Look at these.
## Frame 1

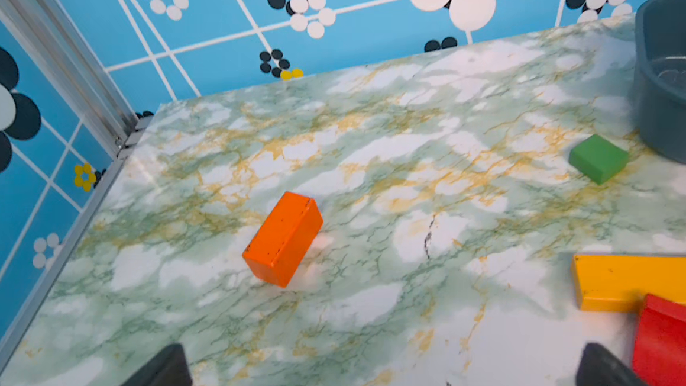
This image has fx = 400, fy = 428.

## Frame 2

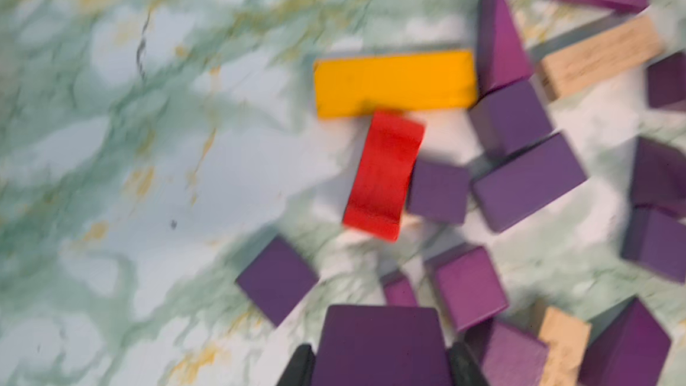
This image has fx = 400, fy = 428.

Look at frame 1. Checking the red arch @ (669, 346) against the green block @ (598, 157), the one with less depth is the red arch.
